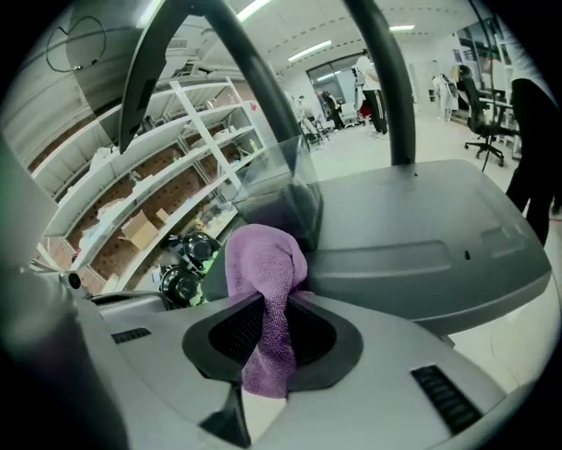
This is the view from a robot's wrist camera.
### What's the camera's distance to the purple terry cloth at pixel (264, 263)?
10 cm

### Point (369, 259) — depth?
11 cm

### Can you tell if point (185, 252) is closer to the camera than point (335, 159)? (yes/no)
yes

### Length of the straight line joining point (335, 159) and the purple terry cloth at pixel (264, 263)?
238 cm

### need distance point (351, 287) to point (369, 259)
3 cm

